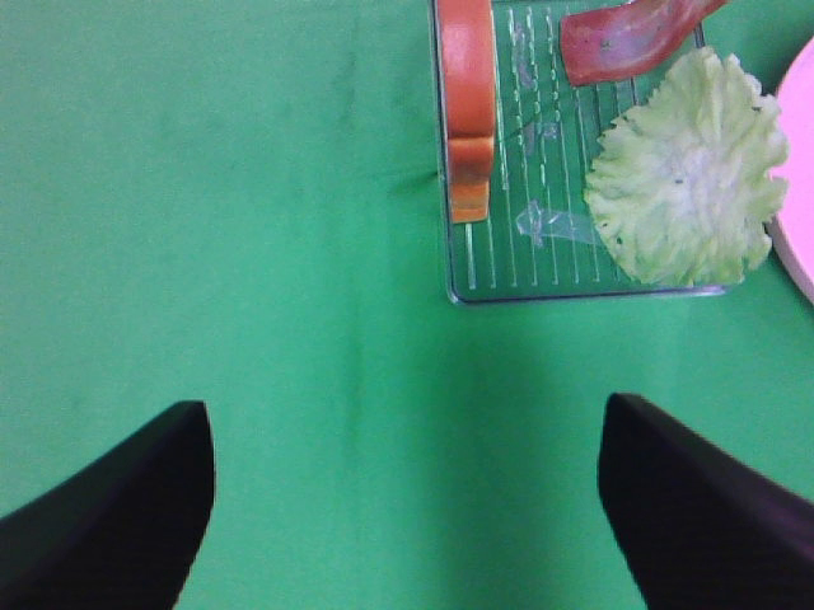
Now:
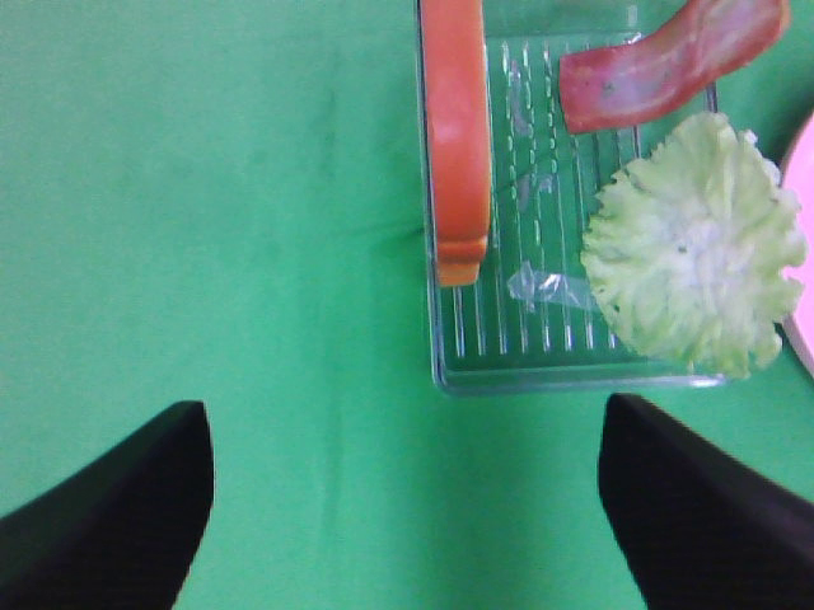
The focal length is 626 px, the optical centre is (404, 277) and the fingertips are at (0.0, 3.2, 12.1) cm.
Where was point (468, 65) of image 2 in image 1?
out of view
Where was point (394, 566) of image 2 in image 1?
[411, 485]
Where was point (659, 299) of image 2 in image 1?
[659, 229]
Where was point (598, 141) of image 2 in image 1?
[598, 93]
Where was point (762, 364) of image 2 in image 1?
[755, 265]
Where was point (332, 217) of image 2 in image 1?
[353, 164]
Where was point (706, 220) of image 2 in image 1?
[699, 148]
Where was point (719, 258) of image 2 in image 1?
[712, 179]
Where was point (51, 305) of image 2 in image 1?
[93, 244]
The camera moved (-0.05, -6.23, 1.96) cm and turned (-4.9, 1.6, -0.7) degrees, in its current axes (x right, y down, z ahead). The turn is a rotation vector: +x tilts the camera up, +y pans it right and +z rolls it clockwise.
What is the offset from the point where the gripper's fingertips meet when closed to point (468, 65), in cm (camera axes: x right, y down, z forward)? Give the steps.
In image 1: out of view, so can't triangulate
Estimated depth: about 20.4 cm
Right of the camera = (x - centre x) * depth / focal length = (468 - 404) * 20.4 / 626 = 2.1 cm
Down from the camera = (y - centre y) * depth / focal length = (65 - 277) * 20.4 / 626 = -6.9 cm
From the fingertips = (right, down, depth) - fingertips = (2.1, -6.9, 20.4) - (0.0, 3.2, 12.1) = (2.1, -10.1, 8.3) cm
Between the fingers? no
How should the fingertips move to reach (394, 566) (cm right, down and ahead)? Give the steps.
In image 1: (411, 485)
Lens distortion: small
With the camera's turn undone = (411, 485) rotated by (4.9, -1.6, 0.7) degrees = (391, 427)
Shift in y = 427 - 566 = -139 px
Pixels from centre = 427 - 277 = 150 px
Depth = (focal length * move down - pixels from centre * move ahead) / shift = (626 * (-6.23) - 150 * 1.96) / (-139) = (-3899.98 - 294) / (-139) = -4193.98 / (-139) = 30.2 cm
Right of the camera = (x - centre x) * depth / focal length = (394 - 404) * 30.2 / 626 = -0.5 cm
Down from the camera = (y - centre y) * depth / focal length = (566 - 277) * 30.2 / 626 = 13.9 cm
From the fingertips = (right, down, depth) - fingertips = (-0.5, 13.9, 30.2) - (0.0, 3.2, 12.1) = (-0.5, 10.7, 18.1) cm
Between the fingers? no
